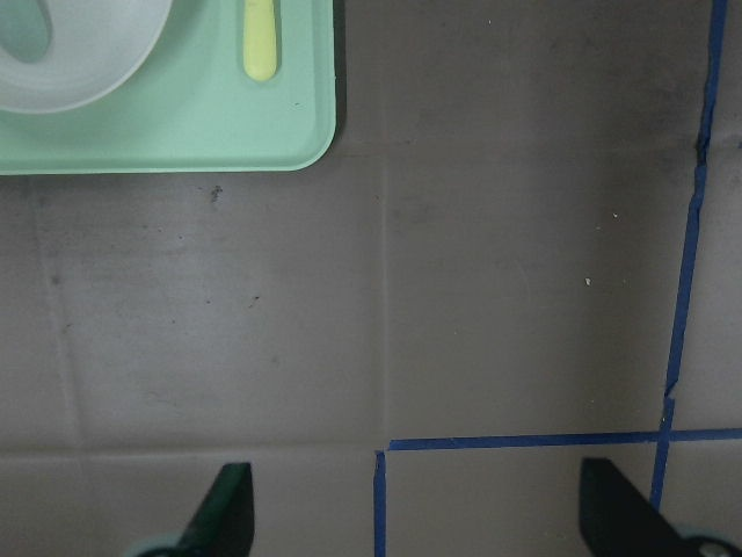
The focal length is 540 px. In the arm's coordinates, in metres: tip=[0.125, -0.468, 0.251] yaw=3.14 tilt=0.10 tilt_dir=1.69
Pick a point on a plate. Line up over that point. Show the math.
Plate: at (104, 40)
Where the gripper would land: (385, 291)
Gap right in the picture ≈ -0.185 m
Gap up in the picture ≈ 0.181 m
Picture right, in the arm's axes = (cos(yaw), sin(yaw)) = (cos(3.14), sin(3.14)) = (-1.000, 0.002)
Picture up, in the arm's axes = (-sin(yaw), cos(yaw)) = (-0.002, -1.000)
Move = gap right * picture right + gap up * picture up = -0.185 * (-1.000, 0.002) + 0.181 * (-0.002, -1.000) = (0.185, -0.181) m
Goal = tip + move = (0.125, -0.468) + (0.185, -0.181) = (0.310, -0.649) m
Distance to move = sqrt(0.185^2 + (-0.181)^2) = 0.259 m
Already lined up (within 0.02 m)? 0.259 >= 0.02, so no
